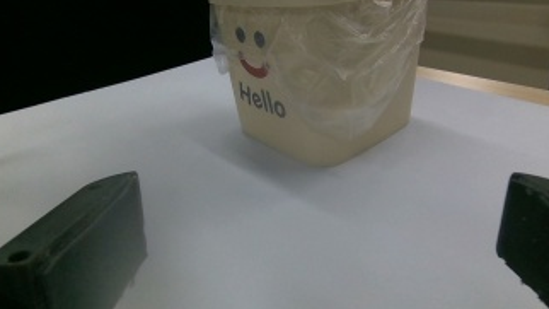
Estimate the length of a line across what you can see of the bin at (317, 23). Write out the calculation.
Real span ≈ 18.8 cm
Opposite edges: (218, 65), (416, 62)
Apparent span = √((416 − 218)² + (65 − 62)²) = 198 px
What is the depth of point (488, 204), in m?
0.259
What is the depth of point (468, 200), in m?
0.265
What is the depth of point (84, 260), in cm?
6.5
